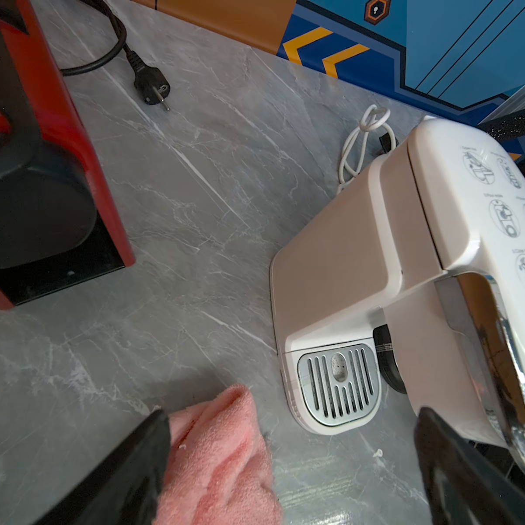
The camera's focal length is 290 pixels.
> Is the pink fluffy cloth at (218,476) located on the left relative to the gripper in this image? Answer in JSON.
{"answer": true}
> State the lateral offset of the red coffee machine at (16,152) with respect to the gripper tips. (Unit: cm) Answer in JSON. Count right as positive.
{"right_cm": -10.3}
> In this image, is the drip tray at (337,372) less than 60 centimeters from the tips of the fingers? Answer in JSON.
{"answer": true}
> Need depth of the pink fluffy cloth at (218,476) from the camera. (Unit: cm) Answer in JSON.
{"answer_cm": 22.2}
